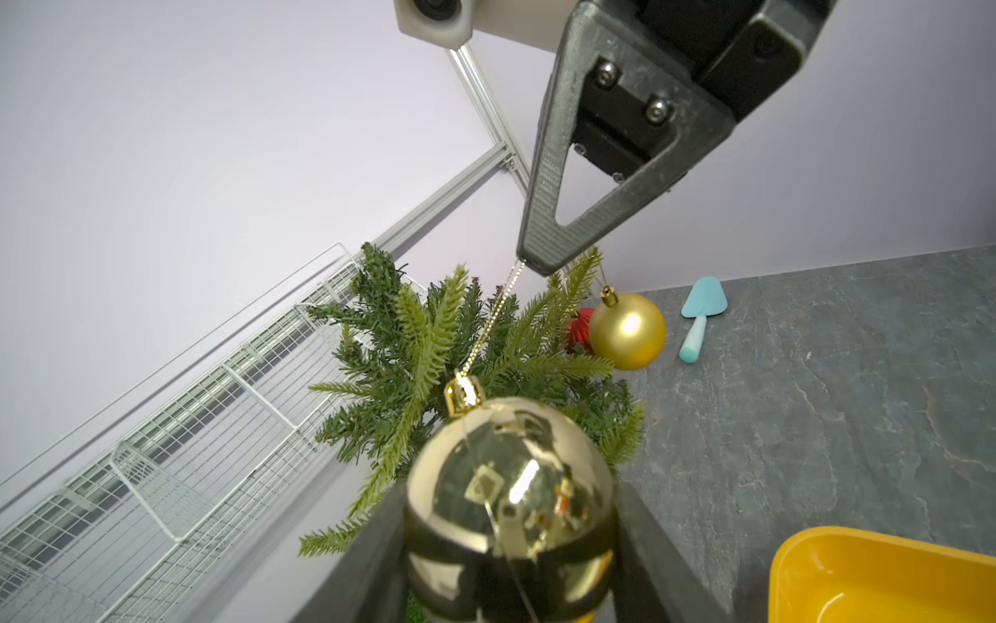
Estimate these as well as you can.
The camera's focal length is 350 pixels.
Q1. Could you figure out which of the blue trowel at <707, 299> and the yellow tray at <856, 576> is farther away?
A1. blue trowel

